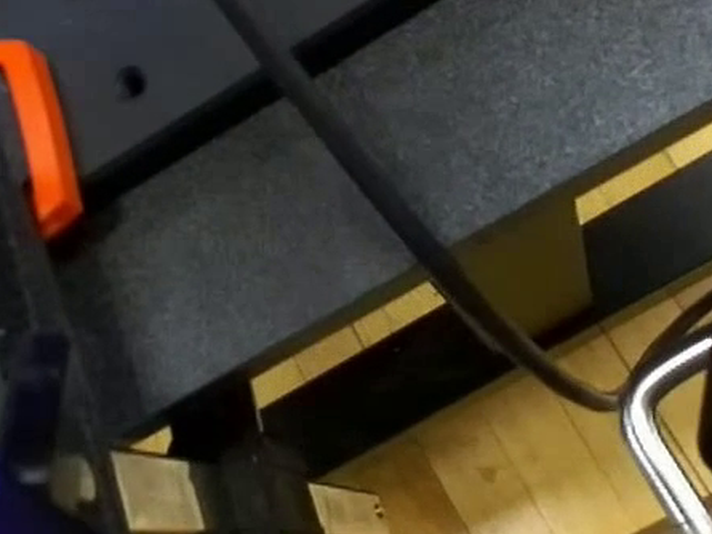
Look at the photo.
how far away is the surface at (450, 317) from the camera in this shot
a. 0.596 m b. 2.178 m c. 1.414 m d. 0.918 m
d
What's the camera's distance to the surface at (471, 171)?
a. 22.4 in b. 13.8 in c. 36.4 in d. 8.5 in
d
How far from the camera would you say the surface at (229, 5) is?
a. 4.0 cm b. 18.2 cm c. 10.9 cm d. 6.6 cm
b
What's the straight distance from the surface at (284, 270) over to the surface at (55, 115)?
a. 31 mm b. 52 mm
b
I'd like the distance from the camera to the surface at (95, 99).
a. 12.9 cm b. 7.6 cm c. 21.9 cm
c
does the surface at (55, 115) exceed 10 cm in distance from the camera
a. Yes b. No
a
